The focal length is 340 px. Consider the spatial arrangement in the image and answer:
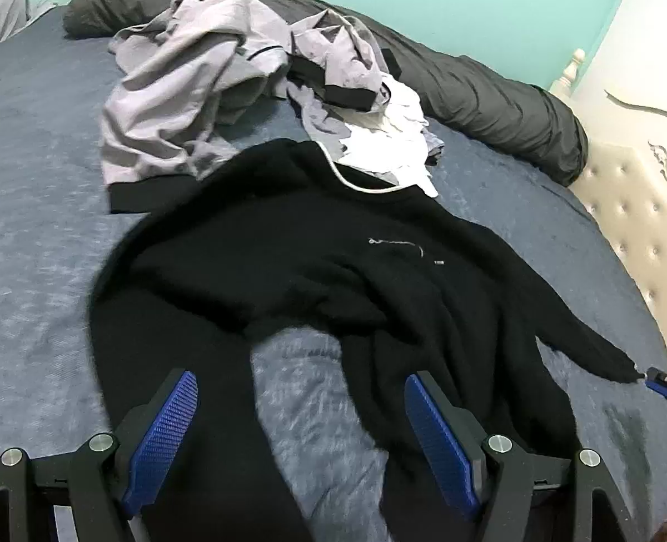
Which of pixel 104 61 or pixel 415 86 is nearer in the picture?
pixel 104 61

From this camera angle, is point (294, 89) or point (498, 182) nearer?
point (294, 89)

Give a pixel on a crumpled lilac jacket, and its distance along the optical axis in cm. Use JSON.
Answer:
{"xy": [188, 84], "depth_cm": 30.7}

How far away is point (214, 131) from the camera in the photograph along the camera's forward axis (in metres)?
0.41

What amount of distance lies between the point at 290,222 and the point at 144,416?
29.3 cm

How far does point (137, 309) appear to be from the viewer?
0.717ft

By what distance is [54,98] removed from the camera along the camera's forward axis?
365 mm

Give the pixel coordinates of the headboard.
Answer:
[649, 212]

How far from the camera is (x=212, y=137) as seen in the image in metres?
0.40

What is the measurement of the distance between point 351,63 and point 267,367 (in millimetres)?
580

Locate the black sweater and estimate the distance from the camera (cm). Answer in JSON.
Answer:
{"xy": [354, 262], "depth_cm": 31.3}

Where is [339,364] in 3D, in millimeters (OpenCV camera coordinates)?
(6, 83, 296)

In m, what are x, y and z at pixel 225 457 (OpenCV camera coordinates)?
(-0.067, 0.120, 0.188)

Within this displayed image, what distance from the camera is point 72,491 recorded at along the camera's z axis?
0.04 m

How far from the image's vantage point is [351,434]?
256 millimetres

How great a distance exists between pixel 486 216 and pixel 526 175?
0.53 metres

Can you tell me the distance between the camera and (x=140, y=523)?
140 mm

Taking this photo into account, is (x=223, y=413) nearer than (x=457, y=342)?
Yes

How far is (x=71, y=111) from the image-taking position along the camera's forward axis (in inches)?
14.12

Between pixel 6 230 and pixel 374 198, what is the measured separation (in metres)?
0.43
